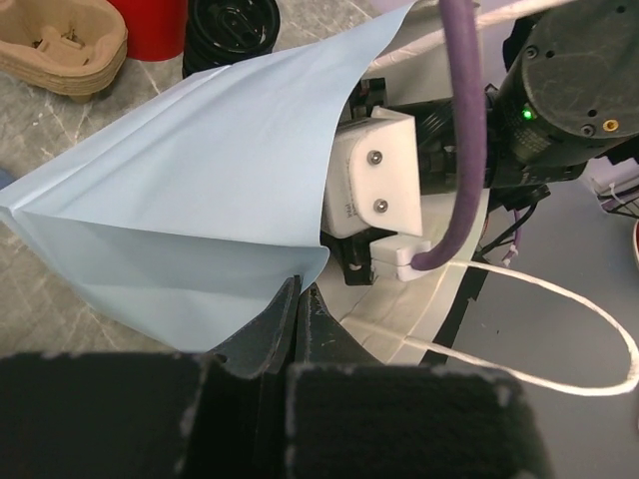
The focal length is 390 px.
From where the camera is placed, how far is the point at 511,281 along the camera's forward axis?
0.536 m

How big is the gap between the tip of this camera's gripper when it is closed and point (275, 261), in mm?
15

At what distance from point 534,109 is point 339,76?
0.246ft

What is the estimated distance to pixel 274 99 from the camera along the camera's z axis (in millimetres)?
168

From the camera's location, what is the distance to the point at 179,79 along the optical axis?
45.3 centimetres

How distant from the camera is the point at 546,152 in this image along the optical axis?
16.3cm

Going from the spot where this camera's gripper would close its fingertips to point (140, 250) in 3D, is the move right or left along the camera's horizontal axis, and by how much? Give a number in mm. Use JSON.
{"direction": "left", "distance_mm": 78}

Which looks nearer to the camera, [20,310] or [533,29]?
[533,29]

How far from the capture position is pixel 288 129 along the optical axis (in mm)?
155

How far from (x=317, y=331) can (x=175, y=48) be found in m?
0.464

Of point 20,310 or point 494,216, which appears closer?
point 20,310

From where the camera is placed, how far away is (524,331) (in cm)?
51.0

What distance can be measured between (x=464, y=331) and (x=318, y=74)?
398mm

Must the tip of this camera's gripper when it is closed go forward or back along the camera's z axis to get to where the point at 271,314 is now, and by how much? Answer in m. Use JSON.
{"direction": "back", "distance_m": 0.043}

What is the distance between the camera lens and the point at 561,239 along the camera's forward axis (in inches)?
24.29

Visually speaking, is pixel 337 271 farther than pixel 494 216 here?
No

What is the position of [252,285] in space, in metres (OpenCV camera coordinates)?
(-0.029, 0.019, 0.170)

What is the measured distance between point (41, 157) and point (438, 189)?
36.0cm

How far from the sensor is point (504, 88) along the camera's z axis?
0.539 ft

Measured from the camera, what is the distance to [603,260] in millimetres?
637

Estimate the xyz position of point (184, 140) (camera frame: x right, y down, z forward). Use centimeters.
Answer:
(-6.2, -4.7, 18.1)

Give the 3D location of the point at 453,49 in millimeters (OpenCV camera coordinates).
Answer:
(30, -43, 86)

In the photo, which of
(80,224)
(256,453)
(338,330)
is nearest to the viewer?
(256,453)

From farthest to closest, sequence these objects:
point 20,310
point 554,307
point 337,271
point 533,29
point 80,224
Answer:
point 554,307
point 20,310
point 337,271
point 80,224
point 533,29

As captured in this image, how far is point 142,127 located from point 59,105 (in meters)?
0.268

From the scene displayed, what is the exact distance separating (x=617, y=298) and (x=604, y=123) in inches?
24.47

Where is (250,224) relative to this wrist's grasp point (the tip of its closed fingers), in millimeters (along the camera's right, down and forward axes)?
(-20, -25, 1)
